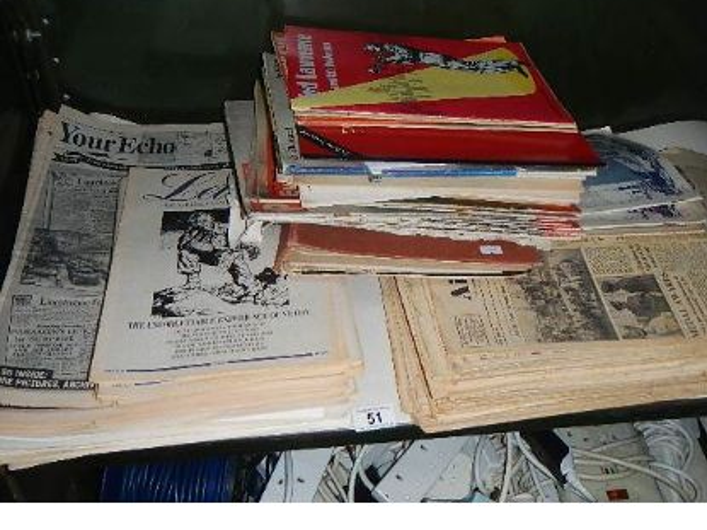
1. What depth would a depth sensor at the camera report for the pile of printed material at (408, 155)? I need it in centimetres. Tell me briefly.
Looks like 92.7 cm.
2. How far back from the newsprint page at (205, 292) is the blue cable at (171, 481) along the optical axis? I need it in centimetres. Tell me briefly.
16.8 cm behind.
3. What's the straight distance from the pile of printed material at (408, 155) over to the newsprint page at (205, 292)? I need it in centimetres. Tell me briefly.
That's roughly 21.4 cm.
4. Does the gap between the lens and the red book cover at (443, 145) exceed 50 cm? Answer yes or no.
yes
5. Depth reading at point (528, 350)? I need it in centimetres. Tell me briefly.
Close to 92.3 cm.
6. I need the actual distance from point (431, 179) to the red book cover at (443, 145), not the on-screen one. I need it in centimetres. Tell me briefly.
My estimate is 3.5 cm.
